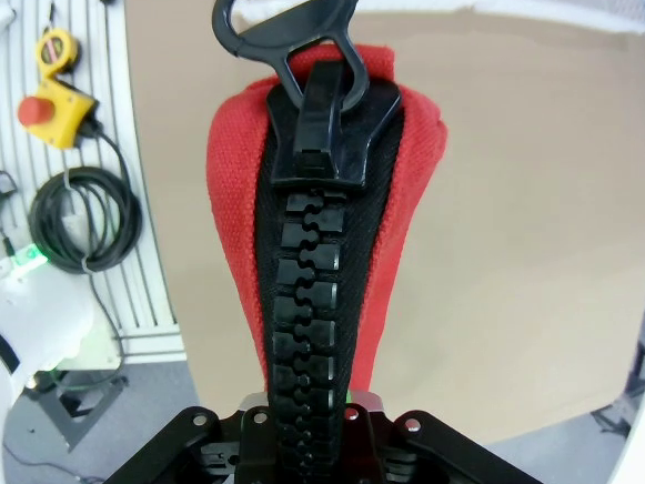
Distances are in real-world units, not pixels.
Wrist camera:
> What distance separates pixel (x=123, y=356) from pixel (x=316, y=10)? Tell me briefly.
Around 23.7 in, point to point.
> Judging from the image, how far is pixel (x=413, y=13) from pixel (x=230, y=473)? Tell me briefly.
Around 14.9 in.
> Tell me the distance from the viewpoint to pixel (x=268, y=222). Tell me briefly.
That's 3.4 in.
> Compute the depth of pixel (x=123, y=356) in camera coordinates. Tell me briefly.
The camera is 21.8 in from pixel (x=123, y=356).
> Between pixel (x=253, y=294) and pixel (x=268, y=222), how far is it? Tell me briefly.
About 0.7 in.
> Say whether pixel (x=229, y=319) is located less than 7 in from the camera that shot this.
No
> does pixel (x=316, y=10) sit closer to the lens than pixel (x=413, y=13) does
Yes
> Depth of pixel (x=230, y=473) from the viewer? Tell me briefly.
Its depth is about 4.0 in.
